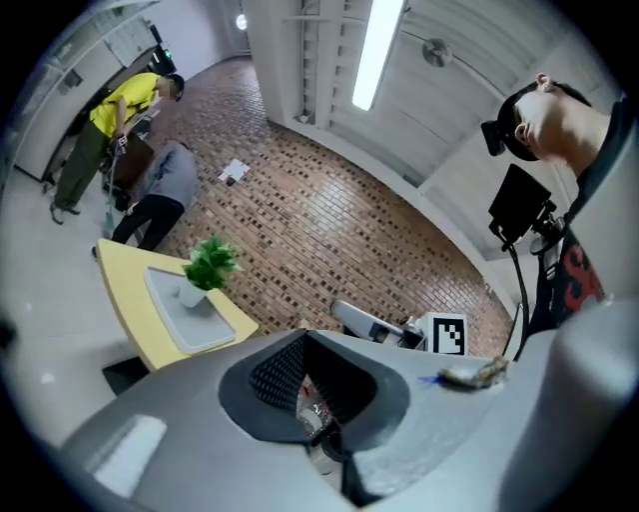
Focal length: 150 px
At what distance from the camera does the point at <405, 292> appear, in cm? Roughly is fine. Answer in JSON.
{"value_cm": 146}
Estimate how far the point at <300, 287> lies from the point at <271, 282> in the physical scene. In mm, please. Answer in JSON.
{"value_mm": 272}
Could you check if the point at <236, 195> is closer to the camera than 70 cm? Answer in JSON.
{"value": false}
